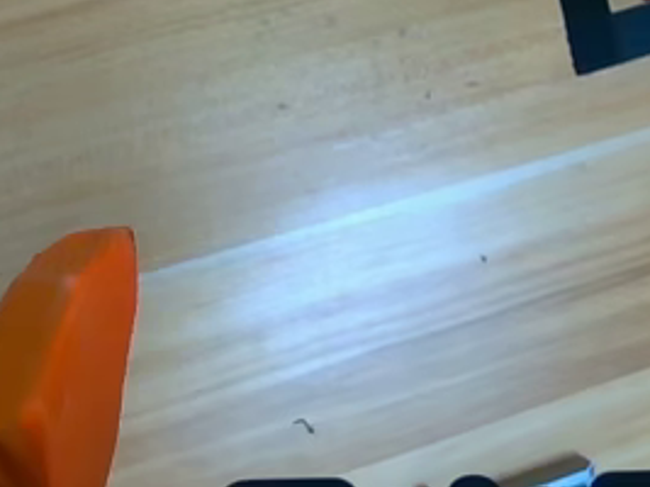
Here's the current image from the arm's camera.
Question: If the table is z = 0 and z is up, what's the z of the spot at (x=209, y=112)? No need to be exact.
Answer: About 0 centimeters

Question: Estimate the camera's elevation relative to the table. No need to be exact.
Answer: About 34 centimeters

